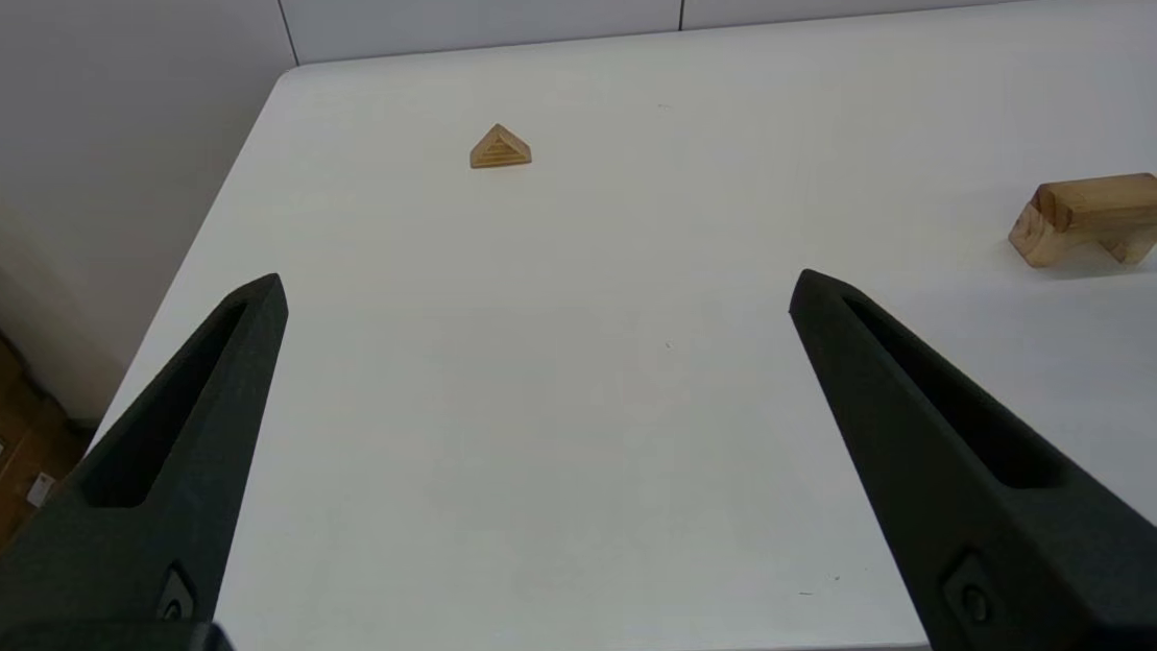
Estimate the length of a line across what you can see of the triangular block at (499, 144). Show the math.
Actual span ~ 3.9 cm
Opposite edges: (474, 147), (524, 142)
Span in pixels = sqrt((524 - 474)**2 + (147 - 142)**2) = 50 px
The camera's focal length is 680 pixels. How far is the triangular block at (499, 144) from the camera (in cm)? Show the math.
Distance = focal length * actual span / span in pixels = 680 * 3.9 / 50 = 53.0 cm
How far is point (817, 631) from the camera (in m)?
0.268
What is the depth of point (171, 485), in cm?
7.4
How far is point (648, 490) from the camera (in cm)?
31.9
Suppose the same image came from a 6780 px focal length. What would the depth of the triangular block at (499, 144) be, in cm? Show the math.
Distance = focal length * actual span / span in pixels = 6780 * 3.9 / 50 = 528.8 cm
